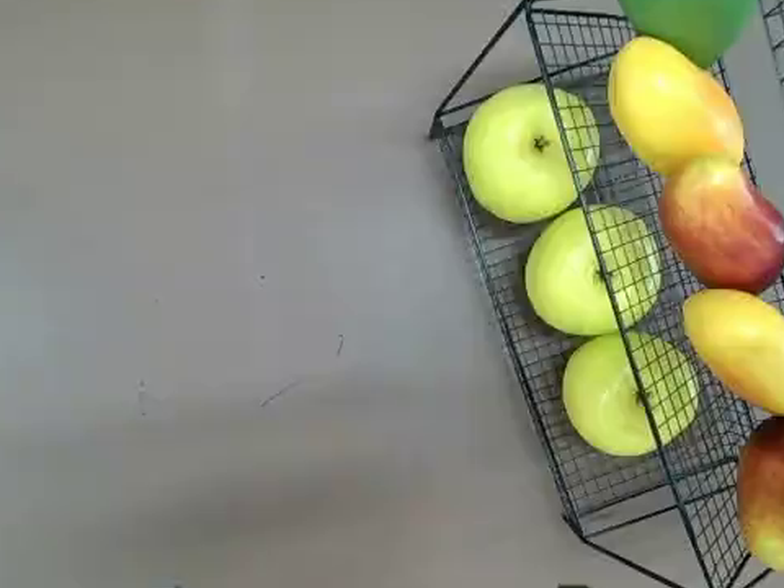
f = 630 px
[INFO] distance camera to the green apple located at 516,170 (centimeters): 49.6
[INFO] estimated width of the green apple located at 516,170 (centimeters): 10.7
